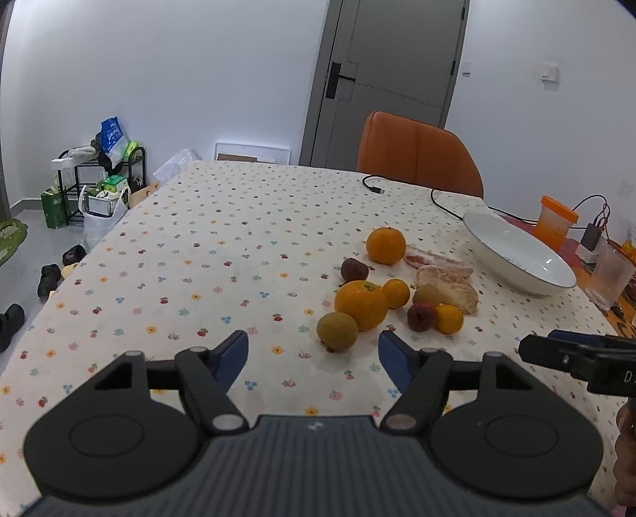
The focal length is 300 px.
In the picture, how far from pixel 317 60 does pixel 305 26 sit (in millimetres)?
235

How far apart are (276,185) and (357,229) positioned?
0.17 m

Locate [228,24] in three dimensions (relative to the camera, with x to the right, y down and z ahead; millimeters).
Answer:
(-502, -1389, 1229)

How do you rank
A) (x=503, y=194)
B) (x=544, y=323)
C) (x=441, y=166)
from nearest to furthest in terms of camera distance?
(x=544, y=323)
(x=441, y=166)
(x=503, y=194)

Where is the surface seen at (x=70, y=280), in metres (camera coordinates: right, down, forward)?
(-0.217, 0.013, 0.195)

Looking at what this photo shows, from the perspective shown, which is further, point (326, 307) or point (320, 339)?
point (326, 307)

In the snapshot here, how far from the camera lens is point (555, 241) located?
1.621ft

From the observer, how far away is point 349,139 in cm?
169.3

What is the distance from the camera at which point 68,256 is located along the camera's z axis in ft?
3.90

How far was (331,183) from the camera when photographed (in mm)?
529

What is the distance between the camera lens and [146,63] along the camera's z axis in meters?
1.26

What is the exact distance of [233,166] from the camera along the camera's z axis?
53.1cm

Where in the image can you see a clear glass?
(610,275)

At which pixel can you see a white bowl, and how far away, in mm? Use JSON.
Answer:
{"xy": [493, 255], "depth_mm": 314}

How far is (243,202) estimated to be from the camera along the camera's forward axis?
0.39 meters

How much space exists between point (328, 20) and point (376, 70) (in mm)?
427

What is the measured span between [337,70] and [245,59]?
541 mm

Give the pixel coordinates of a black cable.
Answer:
(376,190)

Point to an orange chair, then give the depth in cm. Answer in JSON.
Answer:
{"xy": [417, 153], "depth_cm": 81.1}

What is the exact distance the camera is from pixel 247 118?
5.161ft

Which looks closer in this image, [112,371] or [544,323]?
[112,371]
